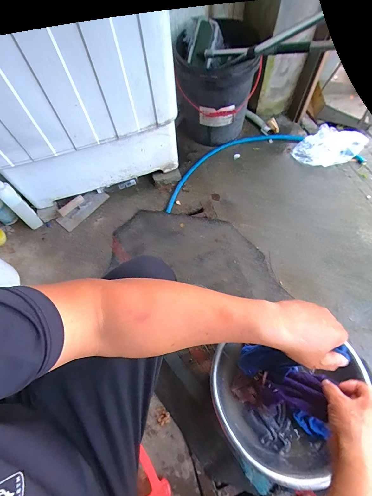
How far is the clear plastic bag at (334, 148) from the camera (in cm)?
112.0
